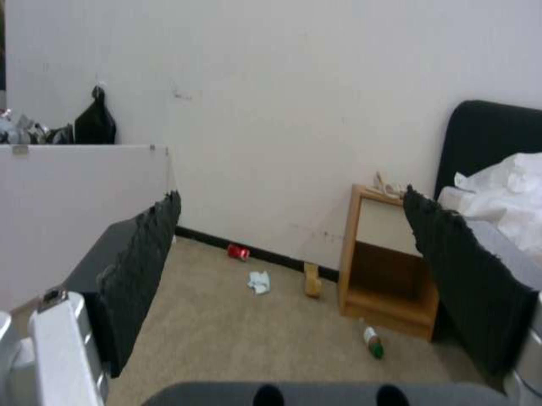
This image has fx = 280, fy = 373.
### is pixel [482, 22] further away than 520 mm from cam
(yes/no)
Yes

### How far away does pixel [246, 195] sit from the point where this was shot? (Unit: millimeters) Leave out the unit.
1544

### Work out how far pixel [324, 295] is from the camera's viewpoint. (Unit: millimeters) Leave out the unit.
1344

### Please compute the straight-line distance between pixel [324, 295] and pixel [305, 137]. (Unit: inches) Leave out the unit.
24.1

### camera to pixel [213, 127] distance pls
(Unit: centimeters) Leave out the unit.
153.9

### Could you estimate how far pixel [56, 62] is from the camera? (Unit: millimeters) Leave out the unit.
1667

